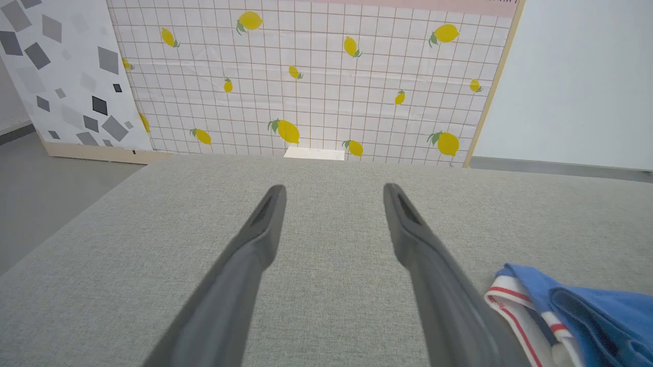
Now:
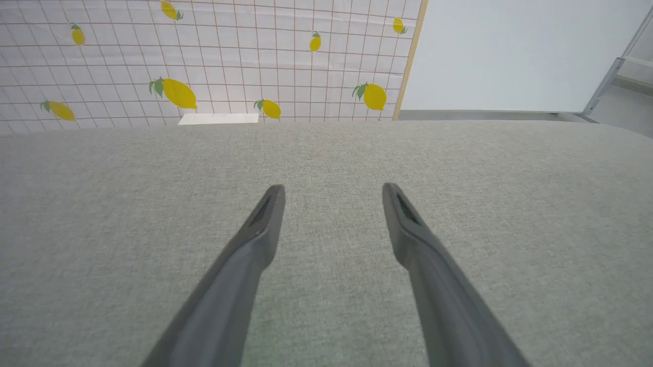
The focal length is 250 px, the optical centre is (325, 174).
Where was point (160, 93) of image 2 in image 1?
[274, 130]
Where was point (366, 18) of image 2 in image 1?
[446, 79]
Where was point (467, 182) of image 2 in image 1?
[529, 218]
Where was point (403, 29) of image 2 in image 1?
[479, 88]
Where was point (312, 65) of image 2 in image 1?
[395, 115]
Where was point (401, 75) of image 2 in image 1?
[474, 126]
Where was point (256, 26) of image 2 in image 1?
[354, 85]
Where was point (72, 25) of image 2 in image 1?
[226, 79]
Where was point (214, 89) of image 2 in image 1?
[314, 130]
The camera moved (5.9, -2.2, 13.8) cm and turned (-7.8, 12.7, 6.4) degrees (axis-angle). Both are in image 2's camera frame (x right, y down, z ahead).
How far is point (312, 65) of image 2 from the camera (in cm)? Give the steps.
In image 1: (395, 115)
Lens distortion: small
Without the rotation = (395, 115) rotated by (7.8, -12.7, -6.4) degrees = (331, 76)
Shift in x = 331 - 312 = 19 px
Pixels from centre = 331 - 325 = 6 px
Depth = (focal length * move right - pixels from centre * move ahead) / shift = (250 * 5.9 - 6 * 13.8) / 19 = (1475 - 82.8) / 19 = 1392.2 / 19 = 73.3 cm
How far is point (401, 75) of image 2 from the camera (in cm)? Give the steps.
In image 1: (474, 126)
Lens distortion: small
Without the rotation = (474, 126) rotated by (7.8, -12.7, -6.4) degrees = (403, 83)
Shift in y = 83 - 75 = 8 px, too small to triangulate
Estimated depth ~ 80.6 cm
